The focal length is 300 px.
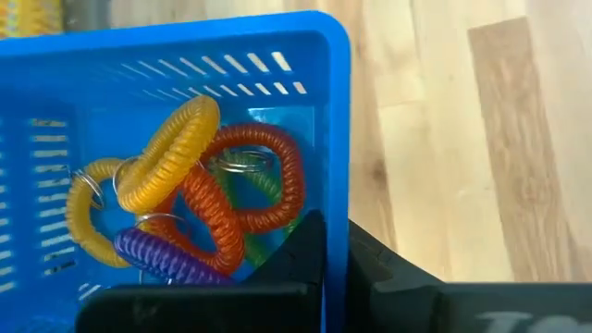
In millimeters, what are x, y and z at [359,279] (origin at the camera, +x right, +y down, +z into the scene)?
(13, 24, 65)

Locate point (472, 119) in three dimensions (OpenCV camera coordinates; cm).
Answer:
(15.5, -4.4, 26.5)

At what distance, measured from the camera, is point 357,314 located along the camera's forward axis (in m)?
0.07

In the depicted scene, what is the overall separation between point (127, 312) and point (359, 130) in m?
0.28

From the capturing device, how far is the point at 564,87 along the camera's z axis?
0.807ft

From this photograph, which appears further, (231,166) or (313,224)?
(231,166)

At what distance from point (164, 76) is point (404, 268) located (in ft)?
0.34

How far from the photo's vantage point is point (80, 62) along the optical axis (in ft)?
0.33

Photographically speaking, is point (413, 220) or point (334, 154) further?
point (413, 220)

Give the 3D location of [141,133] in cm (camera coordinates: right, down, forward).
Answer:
(-8.8, -2.0, 16.7)

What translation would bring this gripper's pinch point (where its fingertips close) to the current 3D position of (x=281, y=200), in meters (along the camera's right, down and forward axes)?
(-0.017, -0.005, 0.026)

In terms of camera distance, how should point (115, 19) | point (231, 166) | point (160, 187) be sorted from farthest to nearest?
point (115, 19), point (231, 166), point (160, 187)

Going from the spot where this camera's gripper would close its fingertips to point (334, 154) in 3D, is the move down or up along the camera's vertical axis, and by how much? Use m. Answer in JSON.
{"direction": "up", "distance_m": 0.023}

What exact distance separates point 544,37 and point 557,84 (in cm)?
4.2

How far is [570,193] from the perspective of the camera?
24.1 centimetres

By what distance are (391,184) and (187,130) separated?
0.21m

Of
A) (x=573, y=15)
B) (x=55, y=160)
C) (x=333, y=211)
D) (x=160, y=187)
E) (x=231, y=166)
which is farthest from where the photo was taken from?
(x=573, y=15)

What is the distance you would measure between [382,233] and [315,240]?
0.22m

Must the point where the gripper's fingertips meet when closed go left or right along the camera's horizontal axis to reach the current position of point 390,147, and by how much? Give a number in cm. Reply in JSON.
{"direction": "right", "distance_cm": 7.8}

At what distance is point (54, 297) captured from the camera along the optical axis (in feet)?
0.55

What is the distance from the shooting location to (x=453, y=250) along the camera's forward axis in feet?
0.87

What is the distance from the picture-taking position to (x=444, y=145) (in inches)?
10.66

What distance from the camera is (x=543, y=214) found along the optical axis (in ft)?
0.81

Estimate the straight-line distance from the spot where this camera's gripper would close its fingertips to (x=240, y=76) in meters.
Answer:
0.06

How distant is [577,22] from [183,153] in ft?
1.06

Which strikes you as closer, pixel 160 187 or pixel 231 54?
pixel 231 54

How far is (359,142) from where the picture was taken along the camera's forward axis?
0.29m
